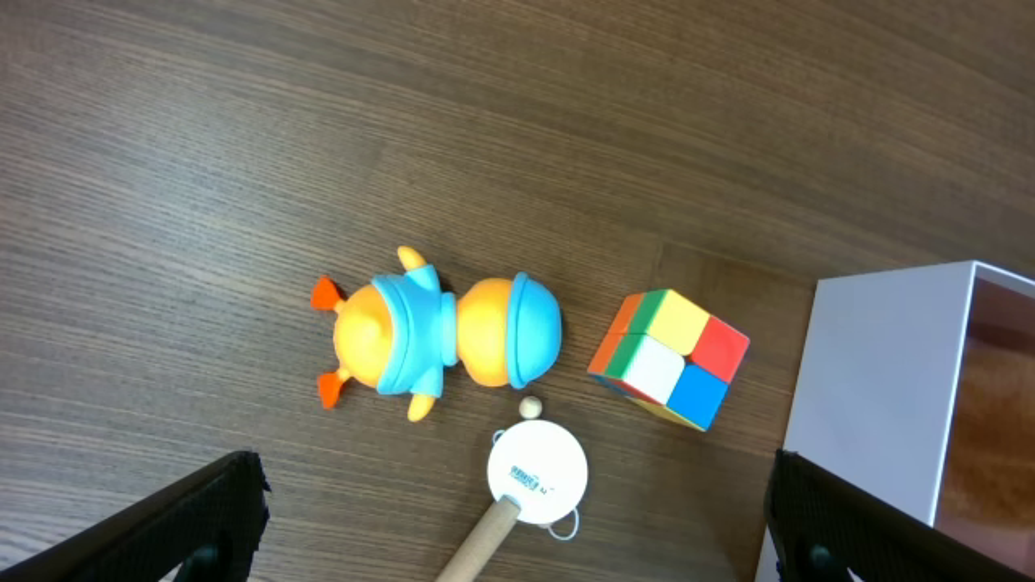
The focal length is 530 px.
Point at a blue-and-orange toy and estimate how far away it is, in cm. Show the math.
Pixel: (408, 328)
Edge pixels: (333, 339), (560, 322)
Size in pixels = √((560 − 333)² + (339 − 322)²) = 228 px
Actual size ≈ 10.0 cm
Distance from the camera = focal length × actual size ÷ size in pixels = 530 × 10.0 ÷ 228 = 23.2 cm
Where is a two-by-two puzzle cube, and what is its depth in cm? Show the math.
Pixel: (670, 354)
Edge pixels: (611, 324), (728, 386)
Size in pixels = √((728 − 611)² + (386 − 324)²) = 132 px
Actual size ≈ 6.6 cm
Distance from the camera = focal length × actual size ÷ size in pixels = 530 × 6.6 ÷ 132 = 26.5 cm
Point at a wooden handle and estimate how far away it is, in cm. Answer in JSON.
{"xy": [487, 535], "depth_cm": 25.5}
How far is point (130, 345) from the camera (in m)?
0.243
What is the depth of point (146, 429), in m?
0.242
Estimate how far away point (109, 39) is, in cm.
25.3
